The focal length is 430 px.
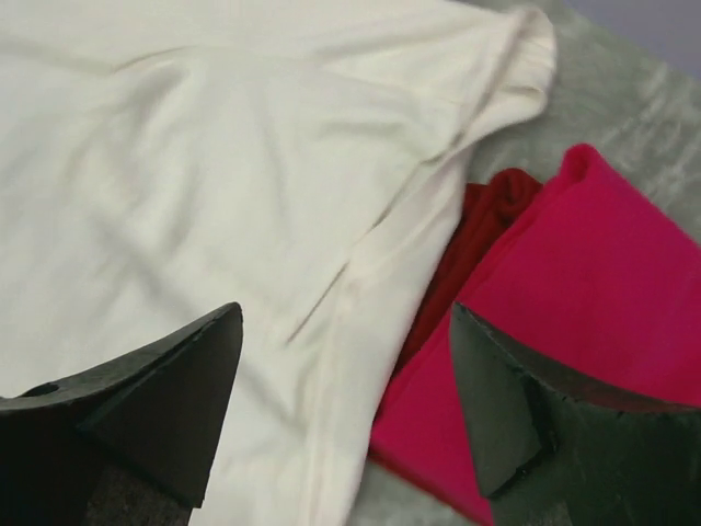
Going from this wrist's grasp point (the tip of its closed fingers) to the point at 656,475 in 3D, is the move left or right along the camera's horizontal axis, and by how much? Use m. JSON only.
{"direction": "right", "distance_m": 0.040}

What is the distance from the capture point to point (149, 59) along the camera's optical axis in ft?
0.901

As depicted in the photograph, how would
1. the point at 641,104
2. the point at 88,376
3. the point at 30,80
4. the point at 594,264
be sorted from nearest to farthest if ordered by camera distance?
the point at 88,376 < the point at 594,264 < the point at 30,80 < the point at 641,104

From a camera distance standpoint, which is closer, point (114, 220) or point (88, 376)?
point (88, 376)

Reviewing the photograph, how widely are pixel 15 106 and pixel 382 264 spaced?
0.836 ft

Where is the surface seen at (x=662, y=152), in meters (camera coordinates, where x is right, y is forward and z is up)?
(0.213, 0.299, 0.076)

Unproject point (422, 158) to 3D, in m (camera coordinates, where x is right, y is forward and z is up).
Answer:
(0.042, 0.289, 0.069)

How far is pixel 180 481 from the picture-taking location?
10.0 cm

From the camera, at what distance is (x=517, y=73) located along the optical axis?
0.952 ft

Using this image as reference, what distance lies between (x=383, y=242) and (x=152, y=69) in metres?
0.187

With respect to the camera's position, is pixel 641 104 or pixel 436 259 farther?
pixel 641 104

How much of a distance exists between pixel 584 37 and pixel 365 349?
259 mm

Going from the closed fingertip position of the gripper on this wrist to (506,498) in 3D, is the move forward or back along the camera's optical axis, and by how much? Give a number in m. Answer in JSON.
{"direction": "back", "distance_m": 0.058}

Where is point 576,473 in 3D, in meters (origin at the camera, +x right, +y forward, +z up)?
(0.031, 0.062, -0.031)

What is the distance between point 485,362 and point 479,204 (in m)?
0.182

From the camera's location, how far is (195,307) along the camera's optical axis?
283 mm

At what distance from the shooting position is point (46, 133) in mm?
272

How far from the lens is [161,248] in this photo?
0.280 meters

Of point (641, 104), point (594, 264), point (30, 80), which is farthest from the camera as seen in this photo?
point (641, 104)

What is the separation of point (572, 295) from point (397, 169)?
13.3 centimetres

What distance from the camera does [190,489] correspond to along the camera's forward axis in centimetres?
10.5

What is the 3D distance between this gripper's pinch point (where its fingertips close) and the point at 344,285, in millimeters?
139

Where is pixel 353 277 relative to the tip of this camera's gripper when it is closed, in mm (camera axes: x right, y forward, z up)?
(1, 140, 7)

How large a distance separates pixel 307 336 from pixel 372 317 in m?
0.046

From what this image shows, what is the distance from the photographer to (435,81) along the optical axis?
28.7 centimetres

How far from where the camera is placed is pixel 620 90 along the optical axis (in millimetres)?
295

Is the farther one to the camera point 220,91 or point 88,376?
point 220,91
